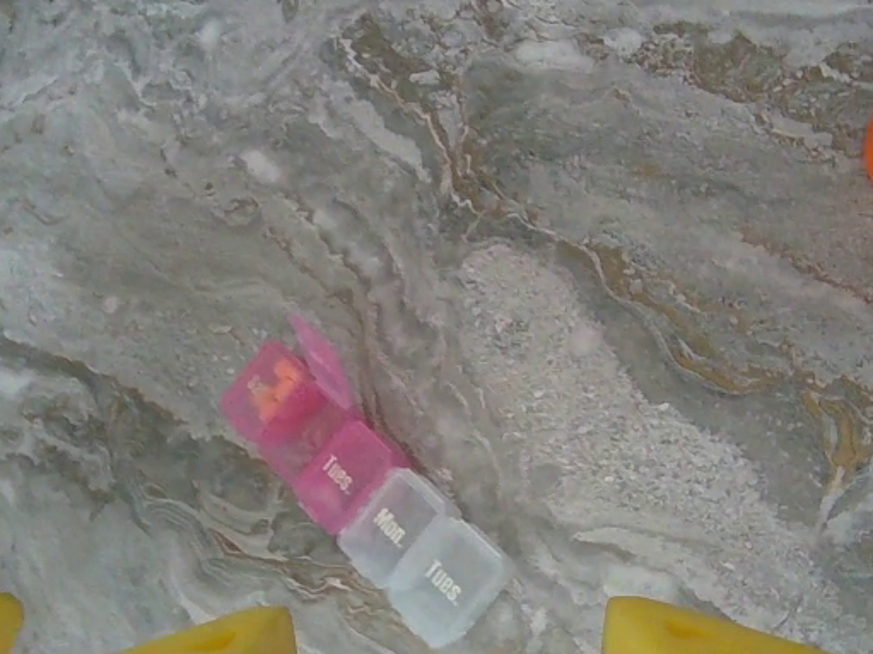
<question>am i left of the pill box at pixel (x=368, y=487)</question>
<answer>No.</answer>
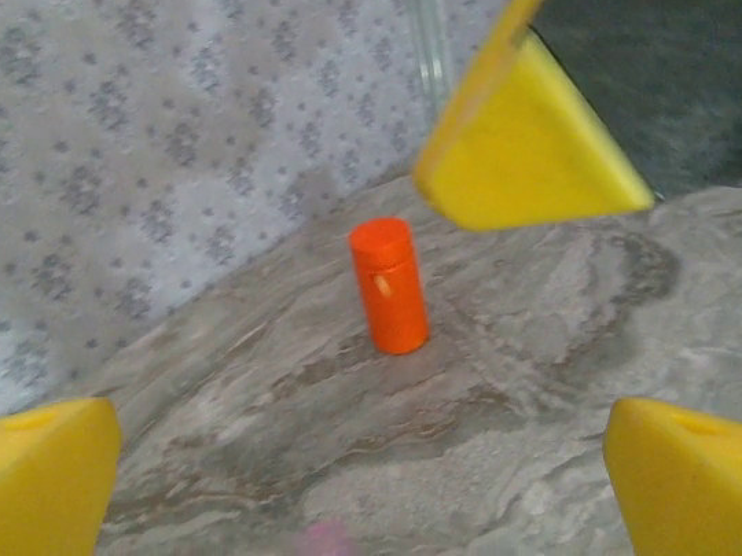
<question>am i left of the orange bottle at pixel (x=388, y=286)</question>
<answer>Yes.</answer>
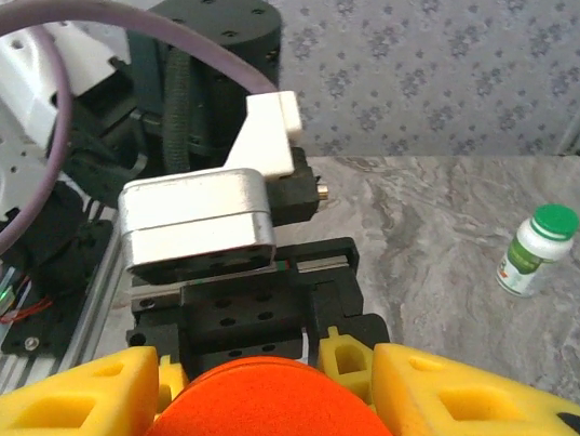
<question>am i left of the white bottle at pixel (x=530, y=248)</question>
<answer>Yes.</answer>
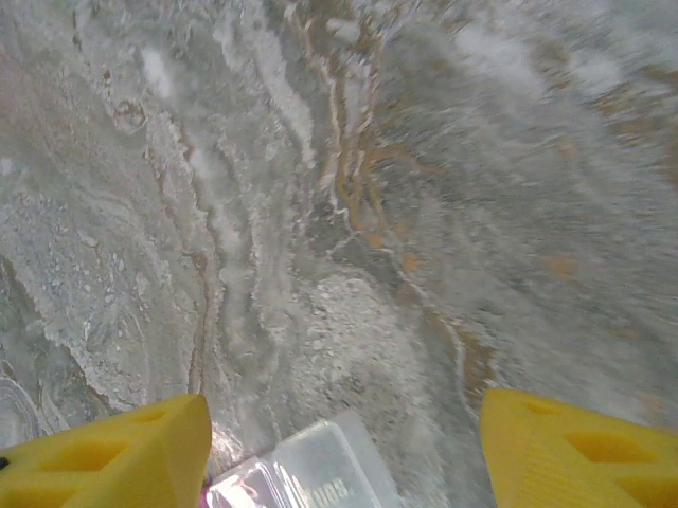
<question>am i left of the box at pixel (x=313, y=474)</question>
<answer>No.</answer>
